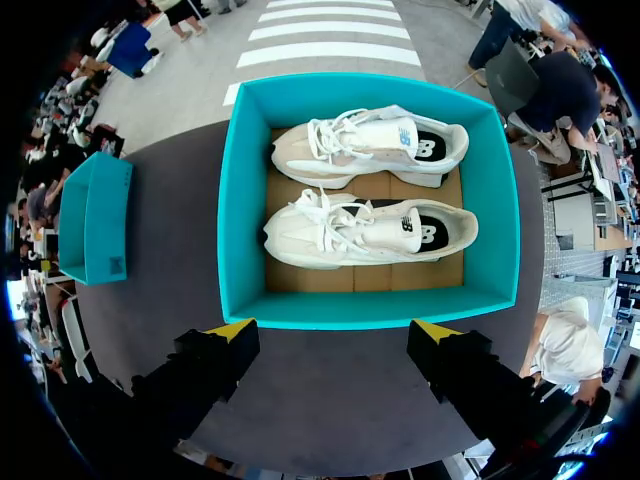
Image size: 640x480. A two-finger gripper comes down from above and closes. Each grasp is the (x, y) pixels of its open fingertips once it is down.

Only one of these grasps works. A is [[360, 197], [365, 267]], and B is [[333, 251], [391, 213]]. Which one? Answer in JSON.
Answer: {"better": "A", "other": "too_narrow"}

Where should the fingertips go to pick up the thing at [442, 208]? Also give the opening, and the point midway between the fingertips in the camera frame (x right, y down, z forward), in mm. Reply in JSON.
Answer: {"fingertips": [[377, 196], [379, 266]], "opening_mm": 90, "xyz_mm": [56, -19, 262]}

